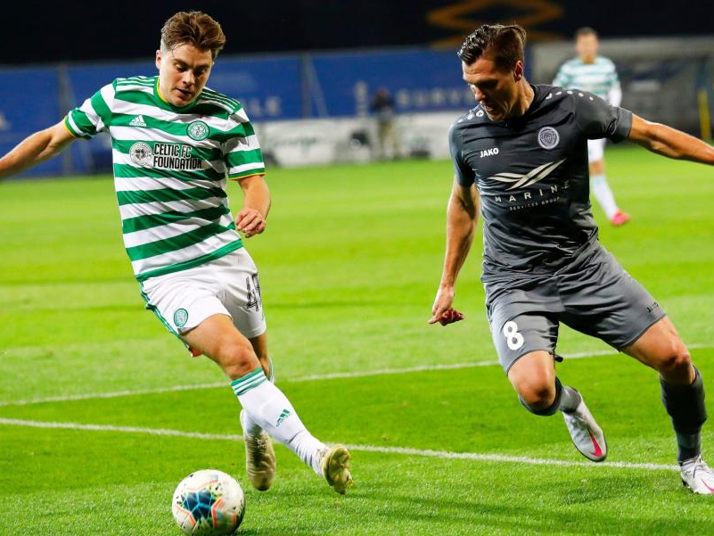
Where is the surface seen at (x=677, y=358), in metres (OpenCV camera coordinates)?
(1.31, 0.37, 10.63)

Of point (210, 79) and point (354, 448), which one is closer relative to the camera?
point (354, 448)

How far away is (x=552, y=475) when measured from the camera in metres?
11.9

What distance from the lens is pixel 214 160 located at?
11.5 m

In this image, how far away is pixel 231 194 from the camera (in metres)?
49.3

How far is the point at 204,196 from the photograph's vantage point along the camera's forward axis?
453 inches

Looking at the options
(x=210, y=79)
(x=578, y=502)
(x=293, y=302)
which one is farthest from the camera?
(x=210, y=79)

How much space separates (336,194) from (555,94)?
3766 cm

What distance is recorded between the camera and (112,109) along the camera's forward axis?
11.7 metres

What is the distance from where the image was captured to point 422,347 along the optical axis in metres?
19.3

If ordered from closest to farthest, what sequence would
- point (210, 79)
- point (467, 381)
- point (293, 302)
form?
point (467, 381), point (293, 302), point (210, 79)

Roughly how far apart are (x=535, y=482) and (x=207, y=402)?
16.0 feet

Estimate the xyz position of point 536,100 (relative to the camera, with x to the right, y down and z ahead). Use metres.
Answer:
(0.77, -0.72, 11.17)

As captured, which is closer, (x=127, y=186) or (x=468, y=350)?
(x=127, y=186)

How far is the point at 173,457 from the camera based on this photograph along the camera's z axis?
43.9 ft

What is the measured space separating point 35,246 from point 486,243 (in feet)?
80.6

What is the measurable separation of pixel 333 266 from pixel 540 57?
48.9 meters

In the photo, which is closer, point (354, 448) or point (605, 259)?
point (605, 259)

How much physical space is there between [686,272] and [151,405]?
33.3ft

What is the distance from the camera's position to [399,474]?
40.3ft

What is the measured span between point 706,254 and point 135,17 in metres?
54.1

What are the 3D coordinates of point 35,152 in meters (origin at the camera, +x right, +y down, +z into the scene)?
(-1.48, -0.53, 11.90)

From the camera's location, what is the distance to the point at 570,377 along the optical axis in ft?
54.4
